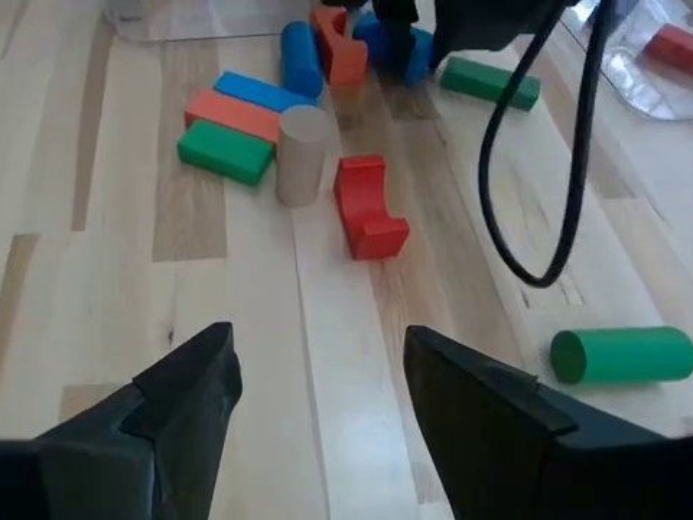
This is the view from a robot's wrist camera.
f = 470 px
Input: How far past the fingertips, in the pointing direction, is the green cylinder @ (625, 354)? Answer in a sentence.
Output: The green cylinder @ (625, 354) lies ahead of the gripper tips, along the gripper axis, by 11.4 centimetres.
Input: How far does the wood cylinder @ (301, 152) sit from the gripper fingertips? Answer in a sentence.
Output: The distance separating the wood cylinder @ (301, 152) from the fingertips is 18.2 centimetres.
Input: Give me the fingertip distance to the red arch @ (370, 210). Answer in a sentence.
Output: From the end effector fingertips to the red arch @ (370, 210) it is 20.9 centimetres.
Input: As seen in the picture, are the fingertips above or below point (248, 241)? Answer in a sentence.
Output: In the picture, the fingertips are below point (248, 241).
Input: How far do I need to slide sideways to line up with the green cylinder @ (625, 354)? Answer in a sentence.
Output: The horizontal offset in the image from the tool tip to the green cylinder @ (625, 354) is 17.0 centimetres right.
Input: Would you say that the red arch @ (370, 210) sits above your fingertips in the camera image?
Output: Yes.
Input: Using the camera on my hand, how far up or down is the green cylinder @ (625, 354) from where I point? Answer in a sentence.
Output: The TCP, moving up or down in the tool frame to center on the green cylinder @ (625, 354), needs to go 7.4 centimetres down.
